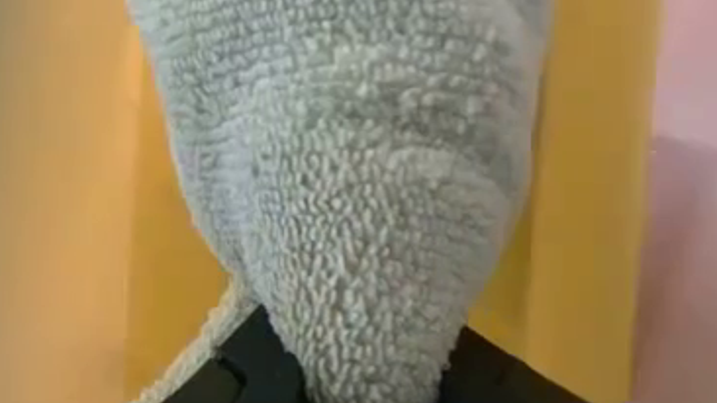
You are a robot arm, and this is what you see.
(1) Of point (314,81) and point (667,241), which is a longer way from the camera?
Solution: point (667,241)
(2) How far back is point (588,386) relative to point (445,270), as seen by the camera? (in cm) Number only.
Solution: 7.3
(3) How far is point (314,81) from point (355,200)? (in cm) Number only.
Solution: 1.6
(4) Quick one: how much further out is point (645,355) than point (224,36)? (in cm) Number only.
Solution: 6.5
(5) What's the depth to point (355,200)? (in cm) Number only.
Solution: 7.7
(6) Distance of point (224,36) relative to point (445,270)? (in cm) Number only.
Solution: 4.3
